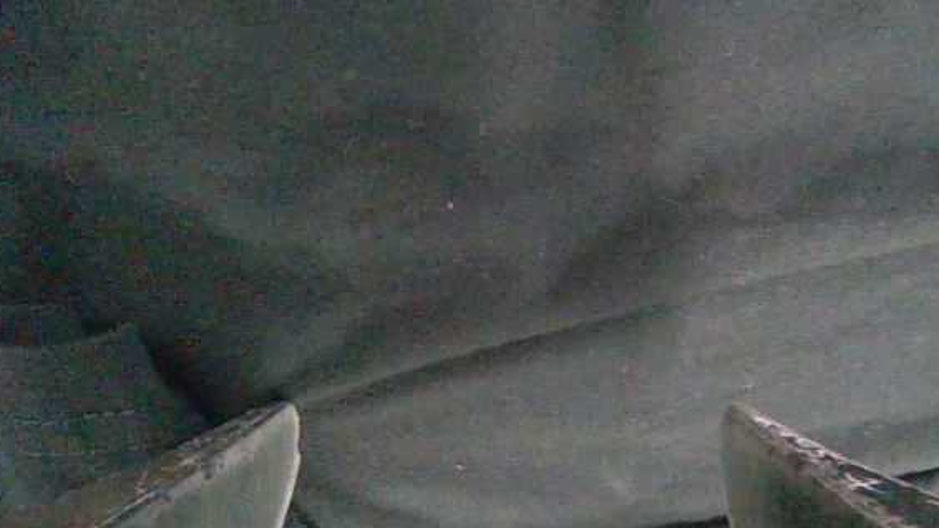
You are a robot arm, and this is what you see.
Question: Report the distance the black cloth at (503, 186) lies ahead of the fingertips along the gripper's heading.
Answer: 3.0 cm

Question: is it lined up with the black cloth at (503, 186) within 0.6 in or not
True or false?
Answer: False

